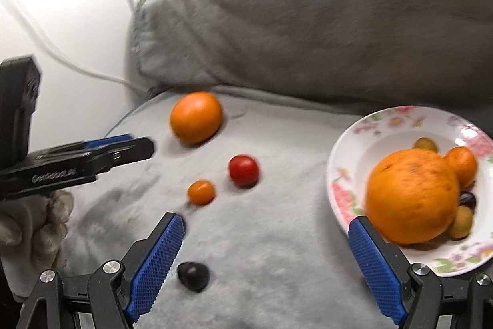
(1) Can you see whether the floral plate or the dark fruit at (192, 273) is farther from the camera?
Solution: the floral plate
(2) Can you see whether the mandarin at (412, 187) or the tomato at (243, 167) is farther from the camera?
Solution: the tomato
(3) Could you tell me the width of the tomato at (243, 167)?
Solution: 0.030m
